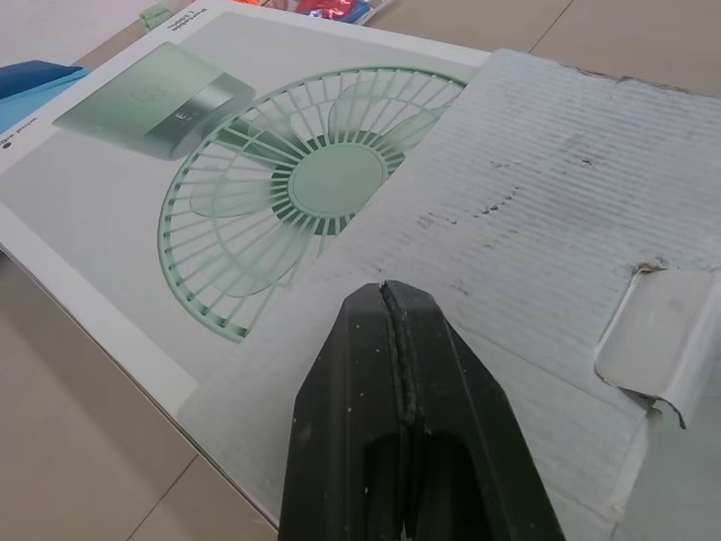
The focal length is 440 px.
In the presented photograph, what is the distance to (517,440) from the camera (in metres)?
0.06

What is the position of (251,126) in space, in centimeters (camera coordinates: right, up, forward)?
(-3.9, 5.0, 15.7)

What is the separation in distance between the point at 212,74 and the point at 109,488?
0.17 meters

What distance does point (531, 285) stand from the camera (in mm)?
104

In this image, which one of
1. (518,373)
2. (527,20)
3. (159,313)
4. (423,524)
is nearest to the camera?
(423,524)

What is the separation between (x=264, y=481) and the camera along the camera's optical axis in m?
0.09

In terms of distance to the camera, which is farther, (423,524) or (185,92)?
(185,92)

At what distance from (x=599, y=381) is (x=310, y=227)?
81 millimetres

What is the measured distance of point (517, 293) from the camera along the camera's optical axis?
0.340 ft

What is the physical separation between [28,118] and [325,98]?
134 millimetres

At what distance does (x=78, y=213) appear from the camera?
148 millimetres

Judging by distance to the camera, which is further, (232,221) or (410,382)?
(232,221)

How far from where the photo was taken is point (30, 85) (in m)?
0.27

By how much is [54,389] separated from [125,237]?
122 mm

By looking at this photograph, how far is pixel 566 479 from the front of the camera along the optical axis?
80mm

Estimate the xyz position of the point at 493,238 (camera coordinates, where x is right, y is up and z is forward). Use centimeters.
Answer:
(3.4, 0.8, 11.2)

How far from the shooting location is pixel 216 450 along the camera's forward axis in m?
0.09

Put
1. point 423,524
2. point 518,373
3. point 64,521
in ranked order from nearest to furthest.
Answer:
point 423,524 < point 518,373 < point 64,521

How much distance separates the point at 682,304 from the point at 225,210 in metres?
0.12

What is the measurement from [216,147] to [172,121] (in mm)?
28

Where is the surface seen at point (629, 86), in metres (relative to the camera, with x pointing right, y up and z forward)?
(0.081, 0.055, 0.133)

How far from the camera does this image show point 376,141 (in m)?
0.14
